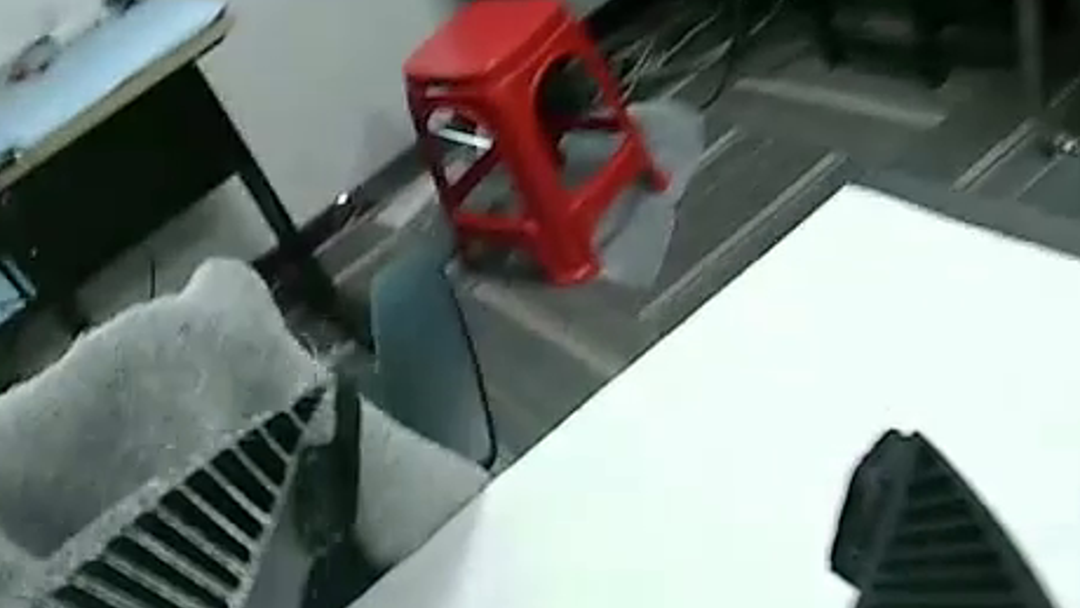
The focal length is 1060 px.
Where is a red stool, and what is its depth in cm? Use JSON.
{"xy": [482, 71], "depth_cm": 179.6}
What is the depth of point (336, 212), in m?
2.398
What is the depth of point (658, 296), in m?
1.796
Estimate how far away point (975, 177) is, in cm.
164.4
